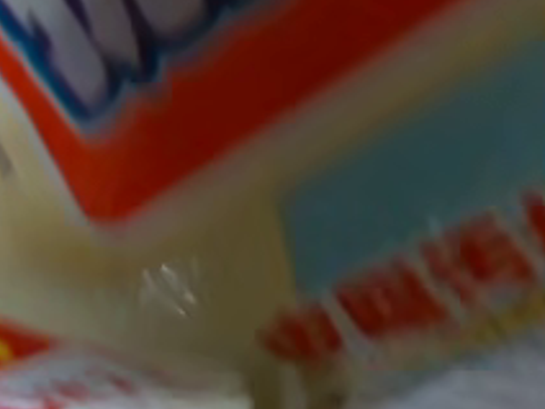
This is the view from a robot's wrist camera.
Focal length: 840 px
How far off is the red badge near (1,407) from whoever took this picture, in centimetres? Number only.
12.6
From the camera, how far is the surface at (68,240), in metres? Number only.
0.113
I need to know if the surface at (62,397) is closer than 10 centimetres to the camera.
No
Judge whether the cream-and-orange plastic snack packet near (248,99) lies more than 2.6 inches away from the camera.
Yes
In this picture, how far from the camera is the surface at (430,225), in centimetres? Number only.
10.0
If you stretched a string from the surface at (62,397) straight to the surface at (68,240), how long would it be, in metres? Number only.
0.025
